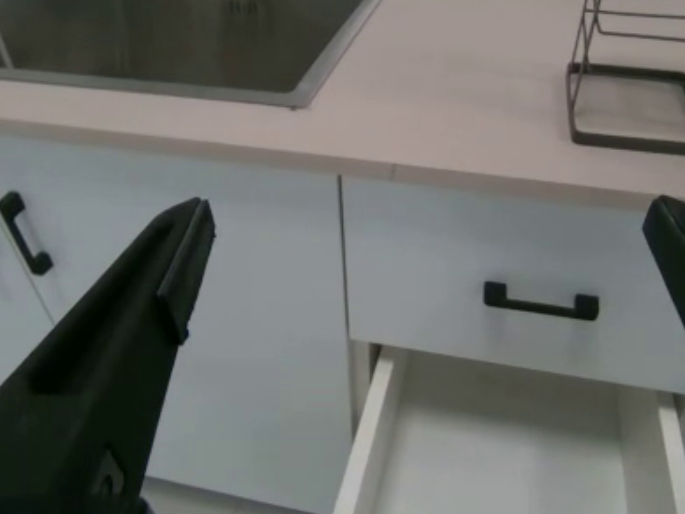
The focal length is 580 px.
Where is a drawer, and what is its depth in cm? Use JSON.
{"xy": [508, 453], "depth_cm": 71.8}
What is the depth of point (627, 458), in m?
0.69
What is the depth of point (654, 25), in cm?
74.3
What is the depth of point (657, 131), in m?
0.50
